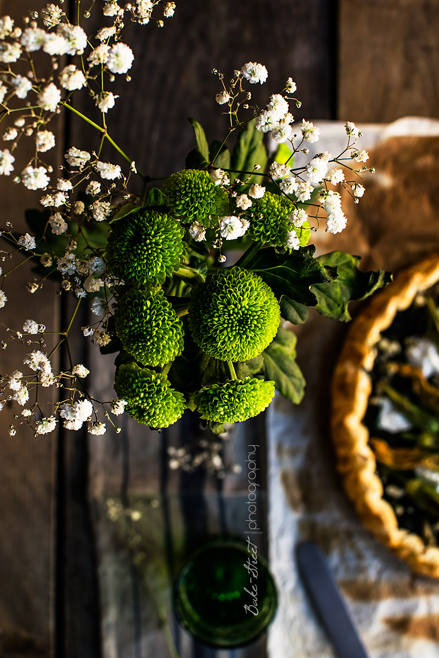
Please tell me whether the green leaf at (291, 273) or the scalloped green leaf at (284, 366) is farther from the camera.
The scalloped green leaf
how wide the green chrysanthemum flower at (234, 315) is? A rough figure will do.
0.04 m
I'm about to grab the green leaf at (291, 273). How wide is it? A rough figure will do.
0.03 m
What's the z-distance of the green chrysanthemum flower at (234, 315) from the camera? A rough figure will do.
0.35 m
